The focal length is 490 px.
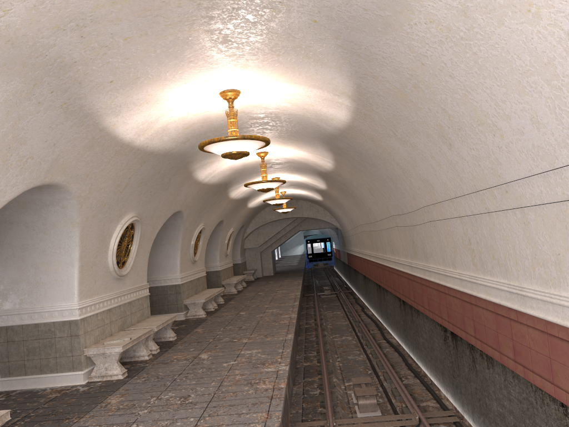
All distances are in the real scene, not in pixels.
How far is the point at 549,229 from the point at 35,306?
7.10 meters

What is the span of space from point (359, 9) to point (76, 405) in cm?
583

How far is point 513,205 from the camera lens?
14.4ft

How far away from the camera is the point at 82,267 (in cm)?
770

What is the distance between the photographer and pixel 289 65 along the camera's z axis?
5750mm

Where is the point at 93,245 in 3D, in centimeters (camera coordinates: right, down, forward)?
(-309, 52, 796)

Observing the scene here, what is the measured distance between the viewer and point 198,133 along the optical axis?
8571 mm

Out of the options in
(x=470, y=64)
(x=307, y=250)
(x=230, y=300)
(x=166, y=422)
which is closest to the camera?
(x=470, y=64)

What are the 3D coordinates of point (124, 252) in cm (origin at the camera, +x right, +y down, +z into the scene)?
(-302, 73, 930)

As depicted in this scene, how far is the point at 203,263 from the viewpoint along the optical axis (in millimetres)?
16537

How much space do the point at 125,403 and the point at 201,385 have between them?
101cm

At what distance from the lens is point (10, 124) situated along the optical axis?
477 cm

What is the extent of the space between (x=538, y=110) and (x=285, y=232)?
24467 millimetres

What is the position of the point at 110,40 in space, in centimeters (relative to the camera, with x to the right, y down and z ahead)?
(-163, -162, 462)

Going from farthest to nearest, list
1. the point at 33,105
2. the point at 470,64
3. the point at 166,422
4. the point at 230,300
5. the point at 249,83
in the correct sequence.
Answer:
the point at 230,300 > the point at 249,83 > the point at 166,422 > the point at 33,105 > the point at 470,64

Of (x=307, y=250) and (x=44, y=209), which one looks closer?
(x=44, y=209)

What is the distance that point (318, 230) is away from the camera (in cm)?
6228

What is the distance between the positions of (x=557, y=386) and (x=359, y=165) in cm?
606

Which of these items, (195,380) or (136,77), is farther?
(195,380)

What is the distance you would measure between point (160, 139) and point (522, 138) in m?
5.62

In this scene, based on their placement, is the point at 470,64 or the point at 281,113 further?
the point at 281,113

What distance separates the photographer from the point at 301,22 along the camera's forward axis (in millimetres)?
4540

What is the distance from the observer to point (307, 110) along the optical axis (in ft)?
25.0
